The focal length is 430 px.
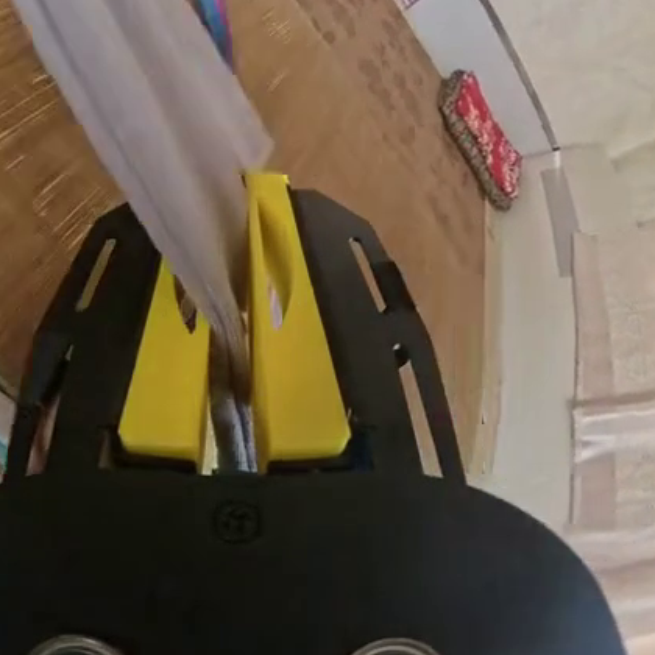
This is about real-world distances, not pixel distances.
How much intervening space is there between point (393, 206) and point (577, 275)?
1139mm

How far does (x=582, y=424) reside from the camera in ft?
4.81

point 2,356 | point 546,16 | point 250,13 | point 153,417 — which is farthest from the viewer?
point 546,16

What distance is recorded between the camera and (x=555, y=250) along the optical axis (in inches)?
79.22

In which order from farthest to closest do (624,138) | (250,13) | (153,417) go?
(624,138) → (250,13) → (153,417)

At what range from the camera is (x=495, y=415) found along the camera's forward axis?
1657 millimetres

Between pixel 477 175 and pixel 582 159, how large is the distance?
79.1 cm

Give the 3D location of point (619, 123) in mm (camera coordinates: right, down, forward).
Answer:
(1832, -1035, 2177)

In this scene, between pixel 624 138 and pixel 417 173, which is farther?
pixel 624 138

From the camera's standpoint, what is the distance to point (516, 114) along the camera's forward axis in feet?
7.56

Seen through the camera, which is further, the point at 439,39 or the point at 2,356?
the point at 439,39

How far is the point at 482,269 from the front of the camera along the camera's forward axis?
187.0cm

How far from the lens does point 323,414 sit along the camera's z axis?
0.240ft

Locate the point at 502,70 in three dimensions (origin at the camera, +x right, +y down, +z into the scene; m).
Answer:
(1.064, -1.340, 2.106)

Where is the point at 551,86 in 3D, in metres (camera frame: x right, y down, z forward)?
(1.360, -1.245, 2.117)

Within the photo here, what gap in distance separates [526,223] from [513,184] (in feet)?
0.83

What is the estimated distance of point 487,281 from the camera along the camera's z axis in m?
1.88

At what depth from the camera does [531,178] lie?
237.8cm

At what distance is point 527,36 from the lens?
191.7cm

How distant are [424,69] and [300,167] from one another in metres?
1.51

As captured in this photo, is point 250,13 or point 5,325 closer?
point 5,325

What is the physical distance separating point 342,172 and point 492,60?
5.675 feet

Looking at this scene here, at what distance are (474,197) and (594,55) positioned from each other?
3.664 ft
